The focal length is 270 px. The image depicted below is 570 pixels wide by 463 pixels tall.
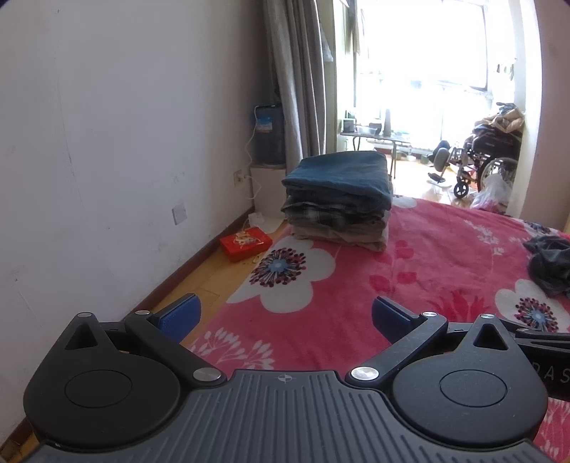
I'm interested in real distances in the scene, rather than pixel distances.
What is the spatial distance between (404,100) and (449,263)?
2913 mm

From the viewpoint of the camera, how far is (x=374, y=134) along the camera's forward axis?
6.424 feet

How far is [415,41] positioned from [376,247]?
3090 millimetres

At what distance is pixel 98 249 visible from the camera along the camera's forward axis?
834 mm

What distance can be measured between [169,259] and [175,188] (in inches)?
13.37

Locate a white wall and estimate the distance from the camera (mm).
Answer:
(107,142), 778 mm

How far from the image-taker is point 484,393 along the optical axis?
0.044m

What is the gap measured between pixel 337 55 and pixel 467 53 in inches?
75.31

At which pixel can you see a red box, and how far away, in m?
[246, 244], 1.435 m

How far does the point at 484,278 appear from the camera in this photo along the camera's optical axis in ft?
1.584

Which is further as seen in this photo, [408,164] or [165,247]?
[408,164]

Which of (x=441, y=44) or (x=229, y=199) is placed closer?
(x=229, y=199)

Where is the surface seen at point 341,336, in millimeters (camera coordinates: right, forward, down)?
(89, 403, 161)

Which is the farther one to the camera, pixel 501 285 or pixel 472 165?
pixel 472 165

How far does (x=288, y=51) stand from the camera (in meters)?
1.326

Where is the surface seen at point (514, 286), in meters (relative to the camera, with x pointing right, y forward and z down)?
(0.524, 0.442, 0.117)

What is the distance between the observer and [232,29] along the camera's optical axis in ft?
3.840

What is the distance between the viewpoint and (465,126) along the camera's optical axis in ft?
8.214

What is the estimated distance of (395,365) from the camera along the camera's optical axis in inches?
2.57
